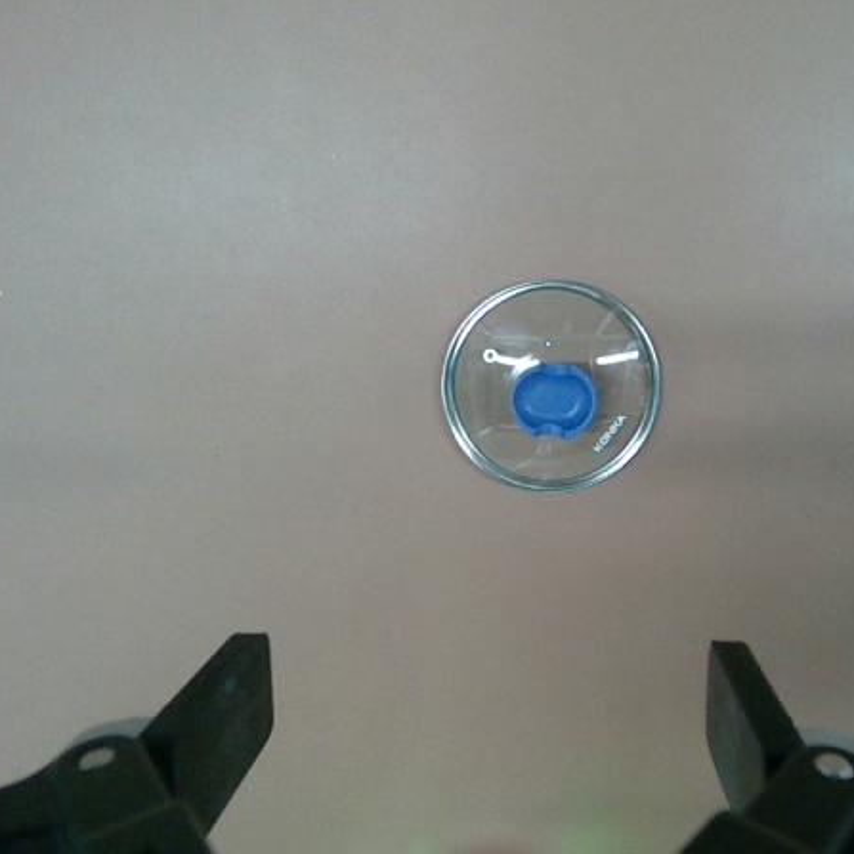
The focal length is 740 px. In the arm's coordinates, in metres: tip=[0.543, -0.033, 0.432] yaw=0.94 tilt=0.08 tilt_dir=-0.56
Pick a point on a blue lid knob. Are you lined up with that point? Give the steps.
Blue lid knob: pixel (555, 400)
Going straight down, the gripper lands at: (519, 404)
Gap right in the image ≈ 0.025 m
Gap up in the image ≈ 0.003 m
Image right, in the arm's axes = (cos(yaw), sin(yaw)) = (cos(0.94), sin(0.94)) = (0.590, 0.808)
Image up, in the arm's axes = (-sin(yaw), cos(yaw)) = (-0.808, 0.590)
Move = gap right * image right + gap up * image up = 0.025 * (0.590, 0.808) + 0.003 * (-0.808, 0.590) = (0.012, 0.022) m
New position = tip + move = (0.543, -0.033) + (0.012, 0.022) = (0.555, -0.011) m
Length of the move = sqrt(0.012^2 + 0.022^2) = 0.025 m
Lined up (within 0.02 m)? 0.025 >= 0.02, so no
